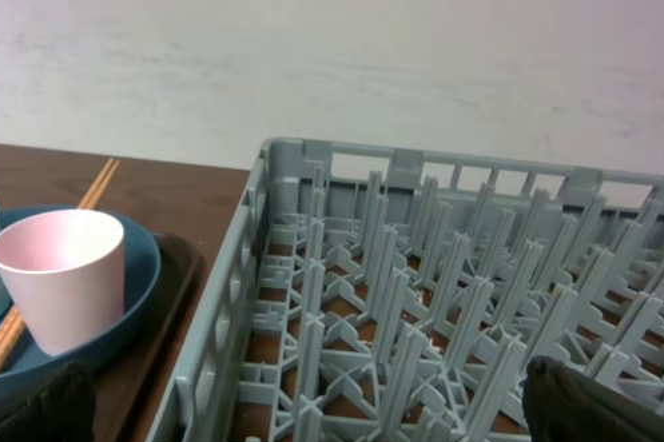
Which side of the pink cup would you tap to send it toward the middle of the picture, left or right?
Left

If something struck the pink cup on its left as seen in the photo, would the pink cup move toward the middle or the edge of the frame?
The middle

